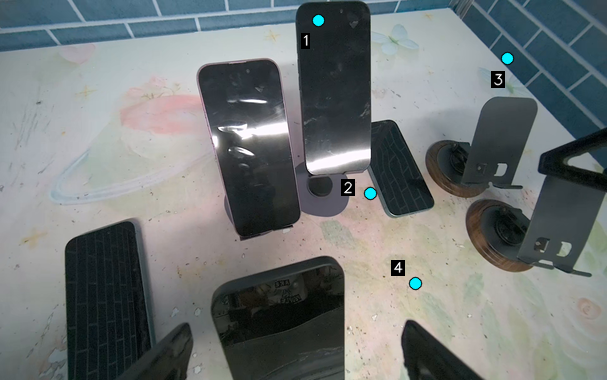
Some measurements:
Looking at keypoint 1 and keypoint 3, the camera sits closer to keypoint 1.
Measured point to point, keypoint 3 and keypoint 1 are 56.9 cm apart.
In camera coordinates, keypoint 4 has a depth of 25.6 cm.
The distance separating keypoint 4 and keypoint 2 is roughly 12.0 cm.
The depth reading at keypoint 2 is 30.0 cm.
